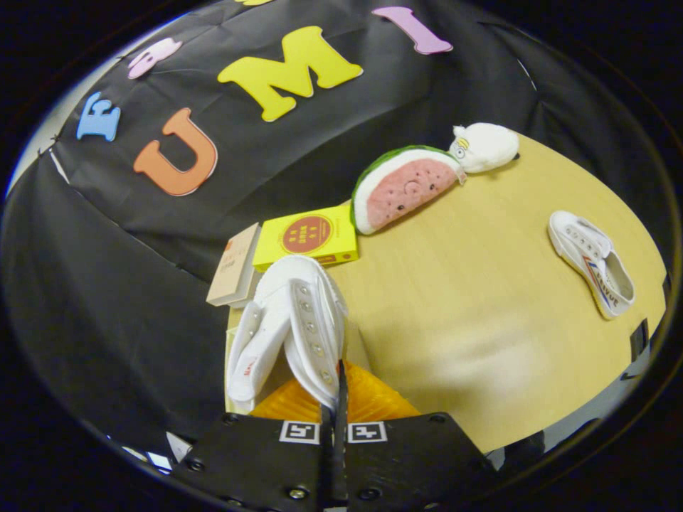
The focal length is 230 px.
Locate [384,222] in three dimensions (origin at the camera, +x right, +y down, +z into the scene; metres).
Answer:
(0.098, -0.087, 0.512)

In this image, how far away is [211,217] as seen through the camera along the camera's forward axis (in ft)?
2.467

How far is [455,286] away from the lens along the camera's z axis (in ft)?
1.214

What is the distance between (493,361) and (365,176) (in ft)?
1.594

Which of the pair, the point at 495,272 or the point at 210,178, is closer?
the point at 495,272

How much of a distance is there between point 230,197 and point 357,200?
482 mm

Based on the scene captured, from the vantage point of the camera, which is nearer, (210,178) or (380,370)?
(380,370)

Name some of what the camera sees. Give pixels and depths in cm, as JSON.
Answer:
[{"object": "orange storage box", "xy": [370, 402], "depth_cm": 8.7}]

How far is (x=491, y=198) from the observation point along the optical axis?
0.431 metres

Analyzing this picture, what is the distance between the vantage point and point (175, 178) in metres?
0.609

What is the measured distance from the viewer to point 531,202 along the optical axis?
35.8 cm

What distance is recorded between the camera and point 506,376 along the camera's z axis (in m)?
0.221

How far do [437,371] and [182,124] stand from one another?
98.7 centimetres

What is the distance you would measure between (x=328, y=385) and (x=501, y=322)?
319 mm

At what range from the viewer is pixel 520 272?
30.8cm

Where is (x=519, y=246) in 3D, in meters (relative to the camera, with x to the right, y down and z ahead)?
(0.334, -0.023, 0.334)

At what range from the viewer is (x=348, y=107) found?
0.543 meters

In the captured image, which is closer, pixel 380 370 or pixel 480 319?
pixel 480 319
